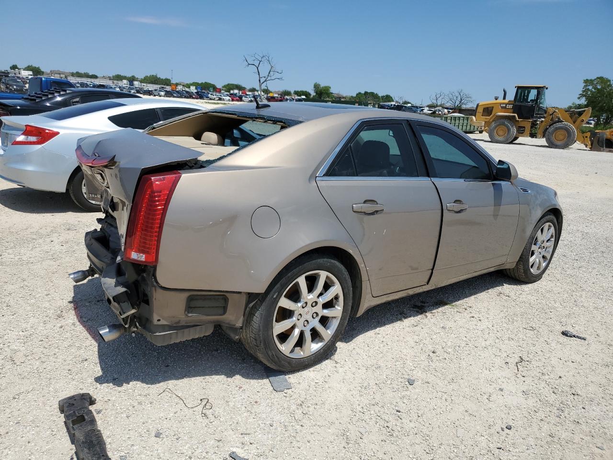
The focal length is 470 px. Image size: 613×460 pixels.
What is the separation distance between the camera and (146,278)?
254 centimetres

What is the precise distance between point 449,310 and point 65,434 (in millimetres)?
3083

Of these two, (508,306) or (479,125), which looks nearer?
(508,306)

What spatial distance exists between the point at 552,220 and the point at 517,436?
298 cm

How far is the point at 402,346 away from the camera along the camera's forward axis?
3469 mm

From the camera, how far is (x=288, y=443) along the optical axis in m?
2.41

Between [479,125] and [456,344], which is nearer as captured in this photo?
[456,344]

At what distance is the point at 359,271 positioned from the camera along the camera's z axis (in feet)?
10.3

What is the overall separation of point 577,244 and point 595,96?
5928 centimetres

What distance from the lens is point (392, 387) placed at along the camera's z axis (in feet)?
9.73

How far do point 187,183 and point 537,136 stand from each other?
25.5m

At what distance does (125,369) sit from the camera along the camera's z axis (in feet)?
9.56

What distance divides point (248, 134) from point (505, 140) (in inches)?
925

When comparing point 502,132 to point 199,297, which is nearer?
point 199,297

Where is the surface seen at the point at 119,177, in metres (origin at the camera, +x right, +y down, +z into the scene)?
(-0.98, -0.27, 2.45)

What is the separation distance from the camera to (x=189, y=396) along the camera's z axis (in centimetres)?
270

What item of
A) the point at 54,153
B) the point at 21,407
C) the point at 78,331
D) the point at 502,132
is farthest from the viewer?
the point at 502,132

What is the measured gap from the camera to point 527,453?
8.20ft

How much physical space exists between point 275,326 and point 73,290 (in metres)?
2.11

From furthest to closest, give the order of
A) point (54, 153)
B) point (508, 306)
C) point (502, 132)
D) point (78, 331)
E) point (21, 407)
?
point (502, 132), point (54, 153), point (508, 306), point (78, 331), point (21, 407)

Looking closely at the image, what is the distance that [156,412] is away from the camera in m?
2.55

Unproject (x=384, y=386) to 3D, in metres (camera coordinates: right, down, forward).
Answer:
(0.50, 1.00, 2.96)

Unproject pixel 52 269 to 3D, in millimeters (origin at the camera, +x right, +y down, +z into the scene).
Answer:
(-2358, 367, 4340)
